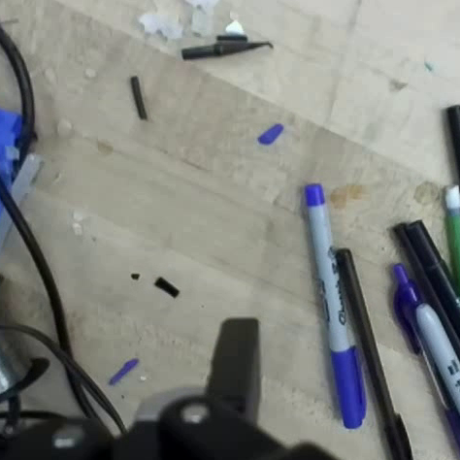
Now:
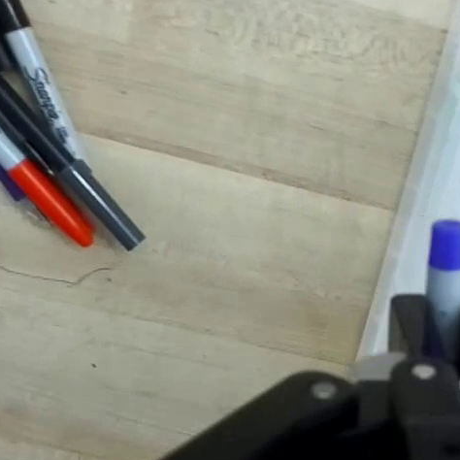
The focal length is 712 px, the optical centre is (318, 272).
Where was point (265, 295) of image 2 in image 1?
out of view
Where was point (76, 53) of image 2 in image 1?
out of view
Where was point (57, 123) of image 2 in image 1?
out of view
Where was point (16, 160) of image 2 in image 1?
out of view
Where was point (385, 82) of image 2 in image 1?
out of view
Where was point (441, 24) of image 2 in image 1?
out of view
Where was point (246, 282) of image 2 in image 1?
out of view
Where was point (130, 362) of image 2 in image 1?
out of view
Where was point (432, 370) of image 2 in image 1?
on the gripper
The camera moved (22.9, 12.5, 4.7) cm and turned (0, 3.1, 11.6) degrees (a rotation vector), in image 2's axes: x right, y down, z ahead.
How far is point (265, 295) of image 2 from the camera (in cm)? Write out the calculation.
Match in image 1: out of view, so can't triangulate
Depth ≈ 38.6 cm
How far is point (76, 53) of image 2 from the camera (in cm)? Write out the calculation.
Match in image 1: out of view, so can't triangulate
Depth ≈ 34.0 cm
